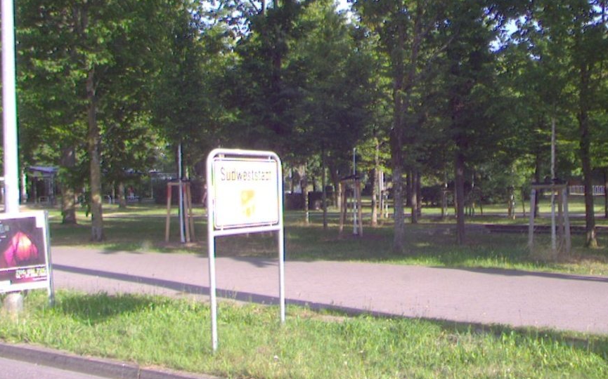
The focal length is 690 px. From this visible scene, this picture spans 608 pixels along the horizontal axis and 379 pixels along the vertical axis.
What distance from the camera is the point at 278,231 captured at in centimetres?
680

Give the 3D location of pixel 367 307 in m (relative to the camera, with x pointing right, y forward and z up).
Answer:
(0.73, 7.74, -1.28)

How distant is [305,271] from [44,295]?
3.72 m

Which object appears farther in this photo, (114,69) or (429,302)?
(114,69)

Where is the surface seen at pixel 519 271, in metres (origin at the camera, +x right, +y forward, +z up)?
(3.18, 9.94, -1.17)

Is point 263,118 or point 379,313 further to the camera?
point 263,118

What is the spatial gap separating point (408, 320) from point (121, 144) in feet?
49.5

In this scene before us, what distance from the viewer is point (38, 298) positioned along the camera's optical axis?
349 inches

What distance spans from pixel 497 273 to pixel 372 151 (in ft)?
44.9

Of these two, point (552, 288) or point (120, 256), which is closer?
point (552, 288)

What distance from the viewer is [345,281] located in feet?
31.8

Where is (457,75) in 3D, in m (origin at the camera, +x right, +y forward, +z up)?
(3.63, 16.07, 2.59)

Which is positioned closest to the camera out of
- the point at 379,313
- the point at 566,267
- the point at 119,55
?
the point at 379,313

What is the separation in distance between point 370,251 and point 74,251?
20.8ft

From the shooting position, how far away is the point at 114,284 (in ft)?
34.0

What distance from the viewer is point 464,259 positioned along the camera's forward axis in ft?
37.2

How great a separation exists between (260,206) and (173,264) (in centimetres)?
608

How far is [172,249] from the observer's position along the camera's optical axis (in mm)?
15078

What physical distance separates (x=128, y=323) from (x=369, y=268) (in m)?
4.49

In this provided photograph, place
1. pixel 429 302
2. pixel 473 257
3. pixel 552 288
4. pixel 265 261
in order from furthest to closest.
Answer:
pixel 265 261 > pixel 473 257 > pixel 552 288 > pixel 429 302

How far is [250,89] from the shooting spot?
14512mm

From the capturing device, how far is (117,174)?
22583 mm

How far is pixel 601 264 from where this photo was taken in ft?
34.7
